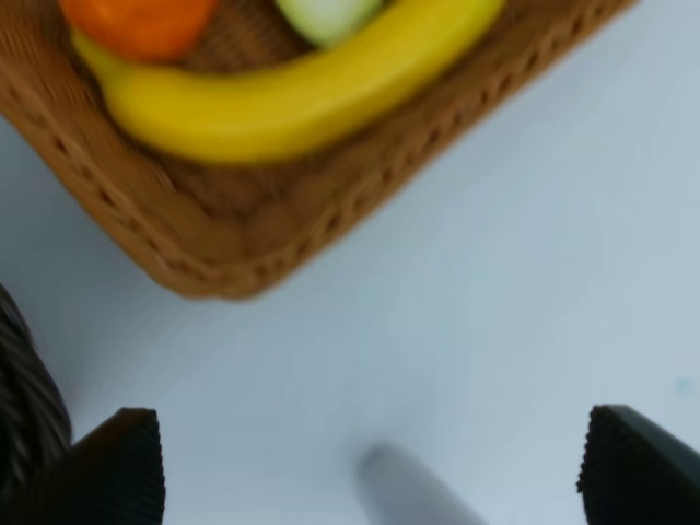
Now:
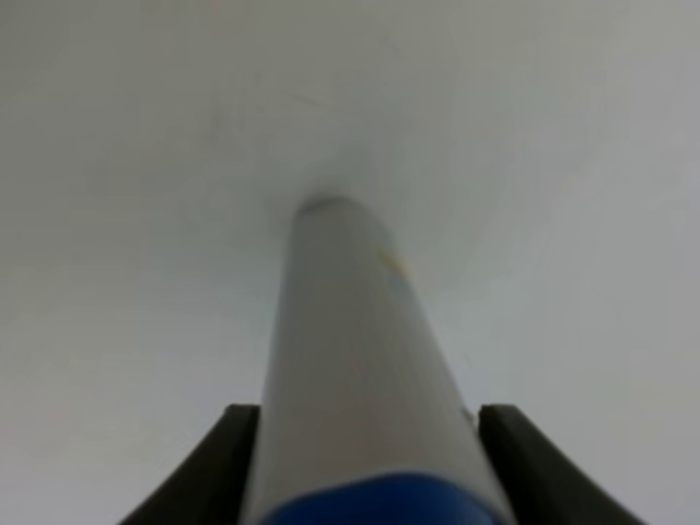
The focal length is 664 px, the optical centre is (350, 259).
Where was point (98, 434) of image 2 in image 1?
out of view
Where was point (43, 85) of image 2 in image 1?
[194, 404]
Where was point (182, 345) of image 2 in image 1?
out of view
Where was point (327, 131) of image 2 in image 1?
[371, 420]
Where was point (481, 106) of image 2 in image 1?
[466, 399]
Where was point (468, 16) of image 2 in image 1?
[452, 346]
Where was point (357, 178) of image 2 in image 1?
[392, 450]
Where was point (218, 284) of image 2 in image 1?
out of view
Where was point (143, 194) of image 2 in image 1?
[252, 471]
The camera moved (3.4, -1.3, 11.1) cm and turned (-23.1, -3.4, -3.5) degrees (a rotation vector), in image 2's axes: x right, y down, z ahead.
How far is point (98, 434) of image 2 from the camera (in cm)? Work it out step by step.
Match in image 1: out of view, so can't triangulate
Estimated depth ≈ 22.0 cm
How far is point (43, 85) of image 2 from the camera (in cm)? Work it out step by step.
Match in image 1: (194, 404)
Lens distortion: small
Corrected for the turn = (194, 404) rotated by (23.1, 3.4, 3.5) degrees = (236, 124)
Parallax in x = 236 - 43 = 193 px
Pixels from centre = 236 - 350 = -114 px
Depth = (focal length × move right - pixels from centre × move ahead) / parallax = (664 × 3.4 - (-114) × 11.1) / 193 = (2257.6 - (-1265.4)) / 193 = 3523 / 193 = 18.3 cm
